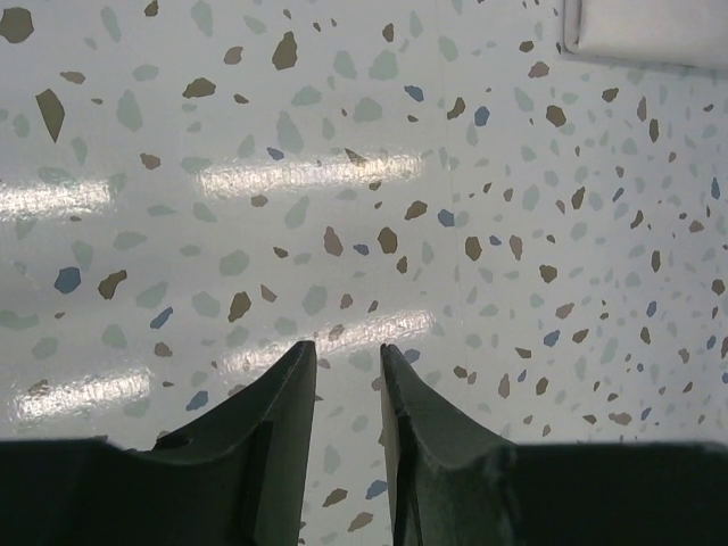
- Looking at this frame, how far are the fingertips from the cloth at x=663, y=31? I need it in centimeters. A rough figure will do. Digits only.
= 38
